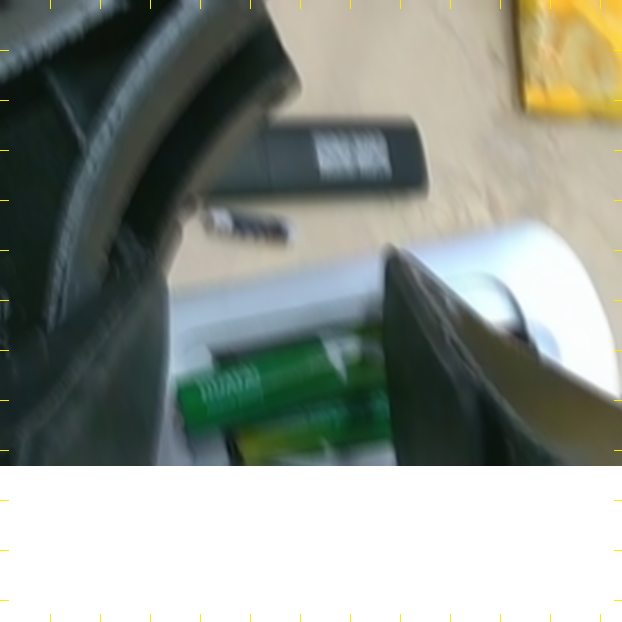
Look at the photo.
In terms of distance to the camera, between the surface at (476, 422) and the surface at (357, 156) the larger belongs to the surface at (357, 156).
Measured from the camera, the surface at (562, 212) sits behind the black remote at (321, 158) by 81 mm.
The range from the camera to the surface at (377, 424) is 153 mm.
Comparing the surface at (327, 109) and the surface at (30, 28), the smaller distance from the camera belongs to the surface at (30, 28).
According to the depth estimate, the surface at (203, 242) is 411 mm from the camera.
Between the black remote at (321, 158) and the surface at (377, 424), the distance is 287 mm.
